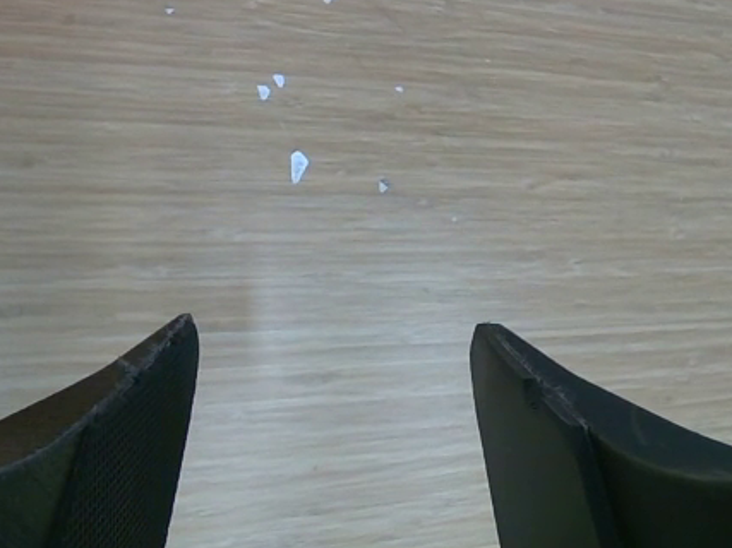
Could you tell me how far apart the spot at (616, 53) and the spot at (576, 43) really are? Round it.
3 cm.
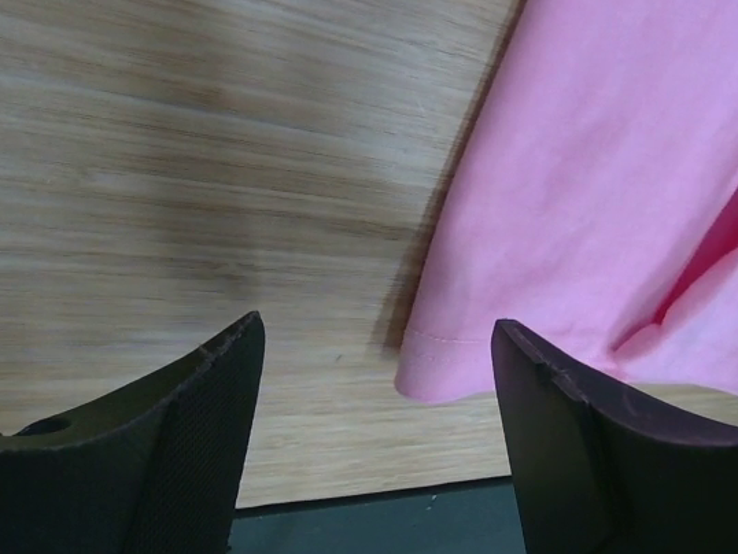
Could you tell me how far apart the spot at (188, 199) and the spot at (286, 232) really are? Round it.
3 cm.
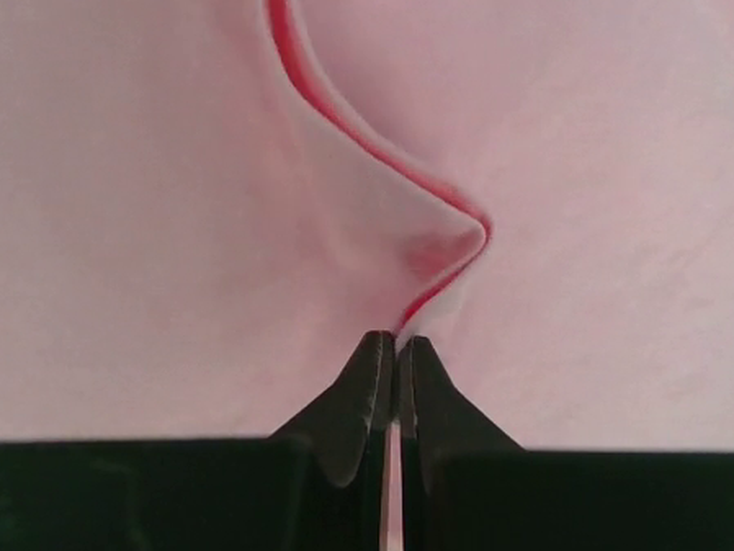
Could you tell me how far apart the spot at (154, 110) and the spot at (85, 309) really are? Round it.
5 cm.
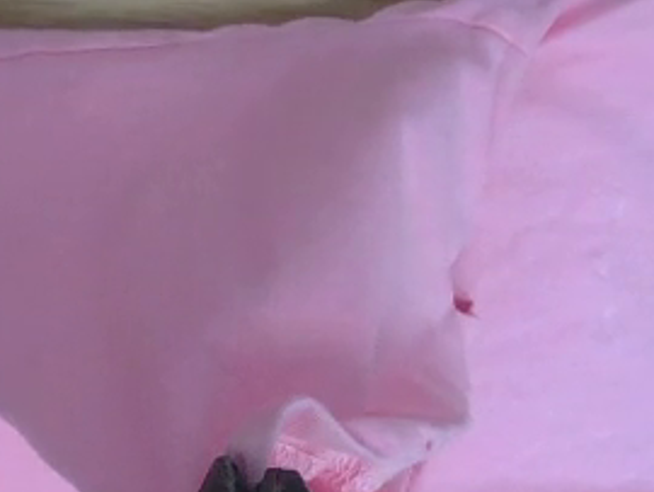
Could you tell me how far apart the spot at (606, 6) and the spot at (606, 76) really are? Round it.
2 cm.
